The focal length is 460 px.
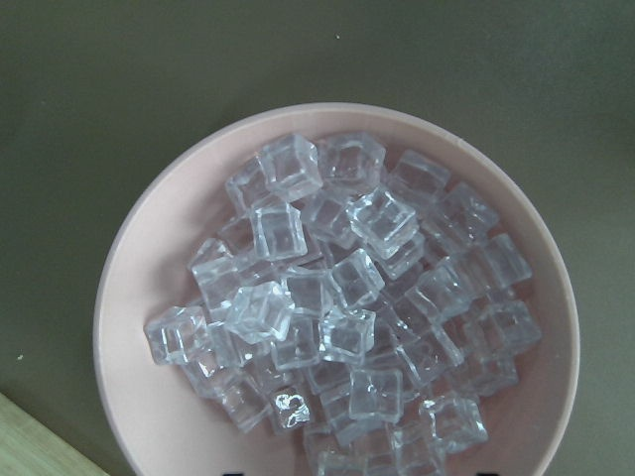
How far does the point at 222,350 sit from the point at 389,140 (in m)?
0.132

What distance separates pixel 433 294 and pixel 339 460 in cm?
10.3

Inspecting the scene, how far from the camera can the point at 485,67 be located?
27.4 cm

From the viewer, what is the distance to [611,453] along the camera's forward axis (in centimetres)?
27.9

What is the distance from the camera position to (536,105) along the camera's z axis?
273 millimetres

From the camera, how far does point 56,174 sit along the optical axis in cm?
29.7

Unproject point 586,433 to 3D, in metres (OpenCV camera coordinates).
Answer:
(0.164, 0.121, 0.279)

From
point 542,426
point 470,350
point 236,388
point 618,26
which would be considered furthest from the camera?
point 618,26

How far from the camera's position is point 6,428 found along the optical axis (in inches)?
11.62

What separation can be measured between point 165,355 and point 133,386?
2.1 centimetres

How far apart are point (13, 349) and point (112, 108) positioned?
0.172 m

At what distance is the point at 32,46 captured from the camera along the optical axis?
11.60 inches

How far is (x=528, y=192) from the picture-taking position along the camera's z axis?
276mm

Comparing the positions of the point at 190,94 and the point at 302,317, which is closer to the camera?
the point at 302,317

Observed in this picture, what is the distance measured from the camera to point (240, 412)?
0.243 m

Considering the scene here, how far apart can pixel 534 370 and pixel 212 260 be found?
0.526 ft

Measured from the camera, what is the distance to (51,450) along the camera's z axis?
29.6 cm

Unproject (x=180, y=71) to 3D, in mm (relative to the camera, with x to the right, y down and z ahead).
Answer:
(-87, -104, 288)

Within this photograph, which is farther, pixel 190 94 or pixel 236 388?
pixel 190 94

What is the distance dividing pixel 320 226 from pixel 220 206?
0.058 m

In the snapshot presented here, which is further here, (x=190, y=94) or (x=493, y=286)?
(x=190, y=94)

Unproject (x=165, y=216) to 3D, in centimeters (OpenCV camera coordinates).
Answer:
(-7.1, -0.9, 21.1)

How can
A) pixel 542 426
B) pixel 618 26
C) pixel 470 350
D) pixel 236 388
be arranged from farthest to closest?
pixel 618 26, pixel 236 388, pixel 470 350, pixel 542 426
